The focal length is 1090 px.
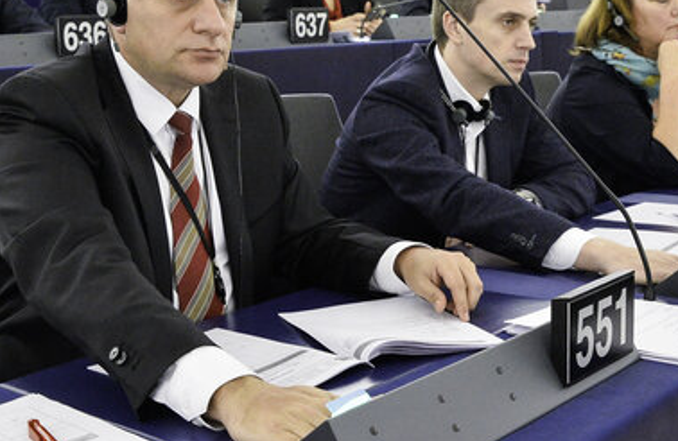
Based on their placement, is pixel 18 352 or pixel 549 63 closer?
pixel 18 352

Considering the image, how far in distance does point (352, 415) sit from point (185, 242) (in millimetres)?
690

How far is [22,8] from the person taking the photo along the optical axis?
378 cm

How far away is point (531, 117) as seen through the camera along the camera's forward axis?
85.5 inches

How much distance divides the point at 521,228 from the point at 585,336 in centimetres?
57

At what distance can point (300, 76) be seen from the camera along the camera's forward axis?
3662 mm

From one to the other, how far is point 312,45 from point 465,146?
5.91 ft

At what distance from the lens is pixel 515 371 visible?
953 millimetres

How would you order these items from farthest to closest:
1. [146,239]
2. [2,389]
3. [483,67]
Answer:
[483,67], [146,239], [2,389]

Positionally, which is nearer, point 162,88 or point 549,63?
point 162,88

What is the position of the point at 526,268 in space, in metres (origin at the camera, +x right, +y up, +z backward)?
(0.27, -0.07, -1.55)

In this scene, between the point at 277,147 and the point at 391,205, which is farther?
the point at 391,205

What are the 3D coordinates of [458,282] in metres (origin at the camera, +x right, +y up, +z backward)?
(0.14, -0.07, -1.28)

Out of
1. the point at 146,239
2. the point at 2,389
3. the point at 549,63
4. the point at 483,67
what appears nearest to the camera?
the point at 2,389

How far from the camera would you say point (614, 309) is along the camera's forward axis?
3.42 feet

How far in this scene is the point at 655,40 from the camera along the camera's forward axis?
2.48m

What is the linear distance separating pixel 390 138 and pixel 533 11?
43 centimetres

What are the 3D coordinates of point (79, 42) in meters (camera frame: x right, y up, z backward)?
(-0.75, 0.52, -3.23)

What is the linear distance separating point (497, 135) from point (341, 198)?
1.10ft

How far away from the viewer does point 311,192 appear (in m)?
1.67

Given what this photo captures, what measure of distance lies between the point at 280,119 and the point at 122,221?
36cm

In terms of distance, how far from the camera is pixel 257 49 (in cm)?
359

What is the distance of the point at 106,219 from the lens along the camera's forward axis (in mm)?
1282
